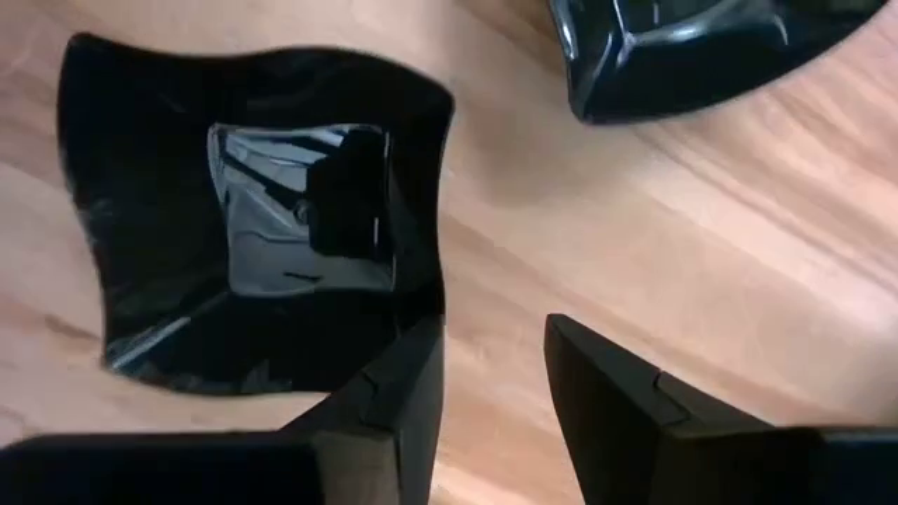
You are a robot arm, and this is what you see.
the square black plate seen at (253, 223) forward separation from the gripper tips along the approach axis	4 centimeters
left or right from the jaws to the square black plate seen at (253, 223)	left
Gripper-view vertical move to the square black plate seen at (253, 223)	up
